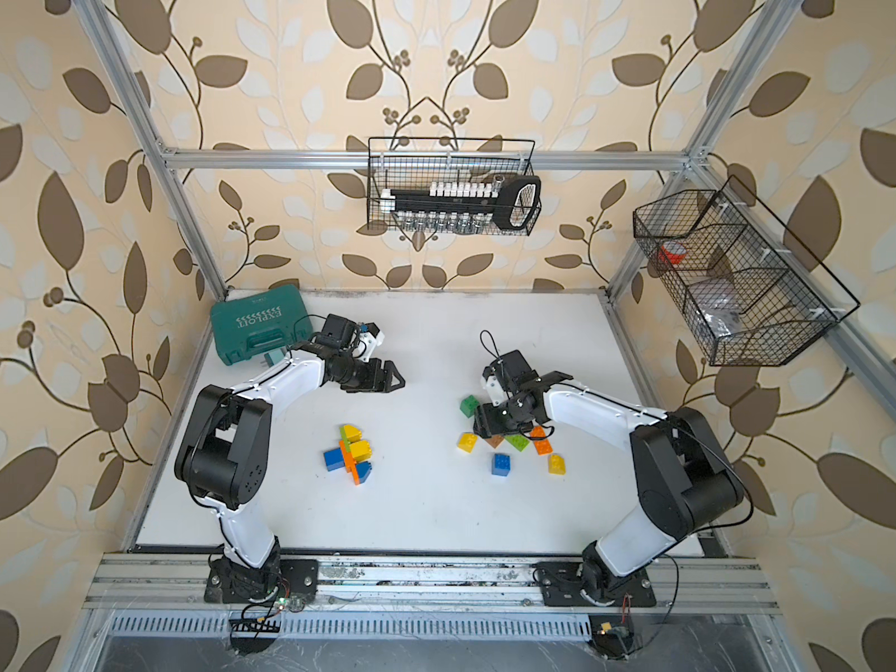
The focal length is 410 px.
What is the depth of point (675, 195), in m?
0.83
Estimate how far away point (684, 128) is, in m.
0.90
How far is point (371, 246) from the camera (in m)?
1.14
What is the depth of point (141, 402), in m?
0.89
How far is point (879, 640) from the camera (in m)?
0.61
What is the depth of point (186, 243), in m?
1.09
